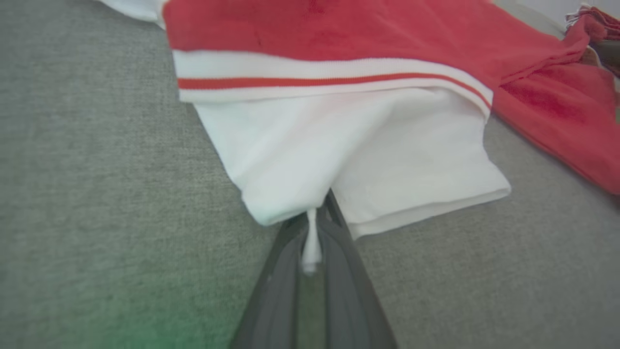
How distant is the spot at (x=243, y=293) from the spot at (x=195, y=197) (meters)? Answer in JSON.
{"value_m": 0.040}
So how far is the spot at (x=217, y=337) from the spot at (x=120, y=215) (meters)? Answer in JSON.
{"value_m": 0.054}
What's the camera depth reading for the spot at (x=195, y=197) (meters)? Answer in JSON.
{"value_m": 0.088}
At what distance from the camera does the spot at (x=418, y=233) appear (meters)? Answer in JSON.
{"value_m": 0.108}
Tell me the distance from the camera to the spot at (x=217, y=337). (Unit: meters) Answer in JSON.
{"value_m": 0.076}
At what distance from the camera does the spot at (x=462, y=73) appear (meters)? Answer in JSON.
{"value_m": 0.118}
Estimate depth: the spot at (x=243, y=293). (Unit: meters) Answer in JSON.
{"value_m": 0.082}
